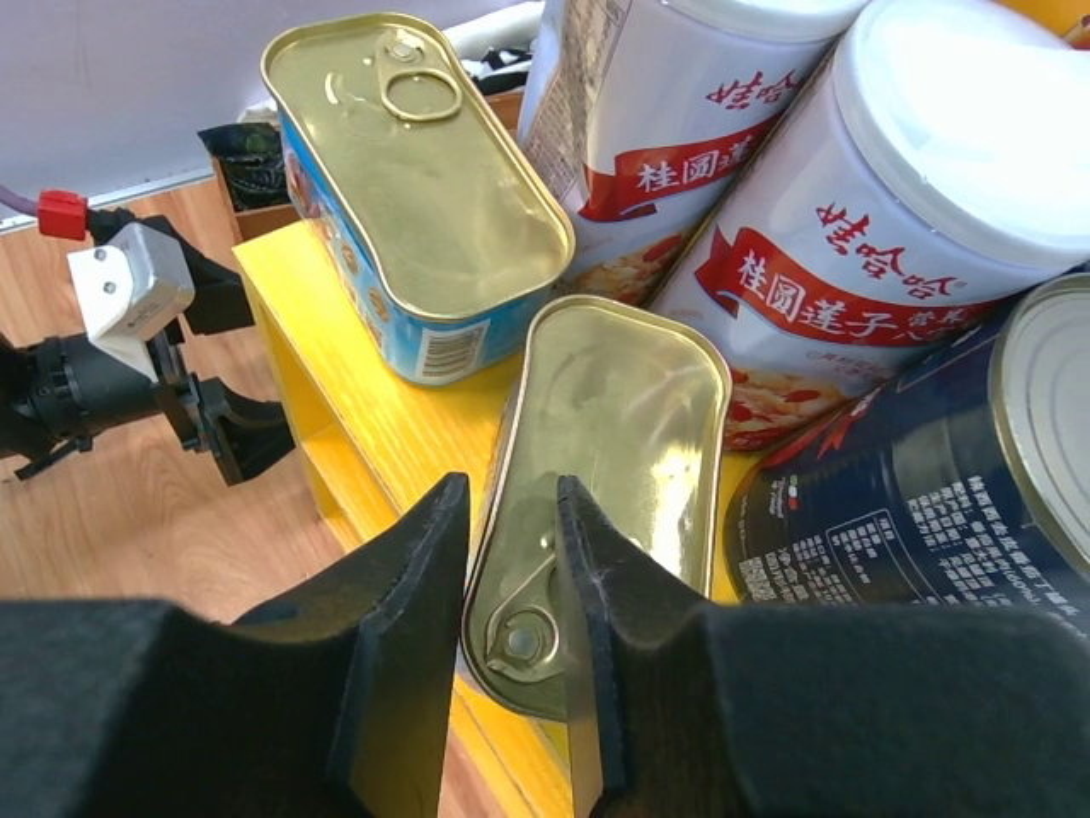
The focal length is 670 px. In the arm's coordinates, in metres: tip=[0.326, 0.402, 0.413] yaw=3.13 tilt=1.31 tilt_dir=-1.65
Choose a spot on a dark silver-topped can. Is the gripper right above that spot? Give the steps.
Dark silver-topped can: at (920, 495)
Going straight down, the gripper lands at: (511, 491)
Offset right in the image: about 0.076 m
Offset up in the image: about -0.006 m
Image right, in the arm's axes = (cos(yaw), sin(yaw)) = (cos(3.13), sin(3.13)) = (-1.000, 0.012)
Image up, in the arm's axes = (-sin(yaw), cos(yaw)) = (-0.012, -1.000)
Move = offset right * image right + offset up * image up = 0.076 * (-1.000, 0.012) + (-0.006) * (-0.012, -1.000) = (-0.076, 0.007) m
New position = tip + move = (0.326, 0.402) + (-0.076, 0.007) = (0.250, 0.409) m
Length of the move = sqrt((-0.076)^2 + 0.007^2) = 0.076 m
Lined up (within 0.02 m)? 0.076 >= 0.02, so no
